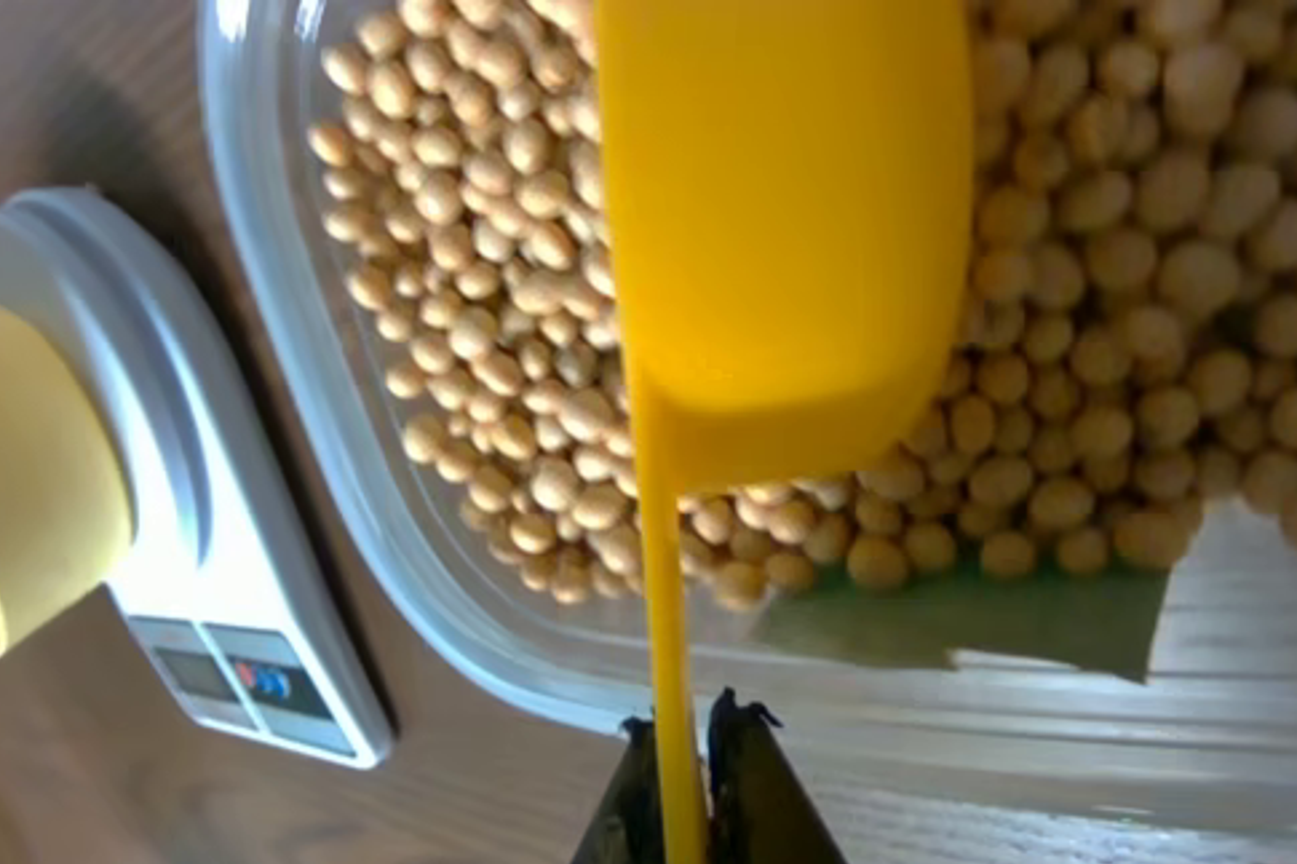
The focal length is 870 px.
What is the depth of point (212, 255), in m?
0.28
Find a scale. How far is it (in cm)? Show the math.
Position in the image: (223, 603)
Edge pixels: (23, 192), (321, 758)
Size in pixels = √((321 − 23)² + (758 − 192)²) = 640 px
Real size ≈ 21.9 cm
Depth = focal length × real size ÷ size in pixels = 870 × 21.9 ÷ 640 = 29.8 cm
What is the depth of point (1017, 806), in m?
0.17
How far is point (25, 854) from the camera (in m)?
0.91
